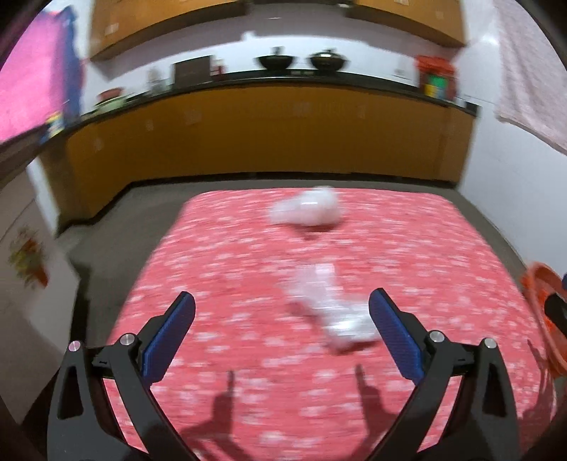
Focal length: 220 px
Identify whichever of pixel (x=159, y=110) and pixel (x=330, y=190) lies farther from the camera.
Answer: pixel (x=159, y=110)
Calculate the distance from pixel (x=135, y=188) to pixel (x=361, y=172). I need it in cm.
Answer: 197.6cm
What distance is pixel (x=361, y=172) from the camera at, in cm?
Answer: 157.0cm
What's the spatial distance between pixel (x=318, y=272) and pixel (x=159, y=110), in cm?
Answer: 170.8cm
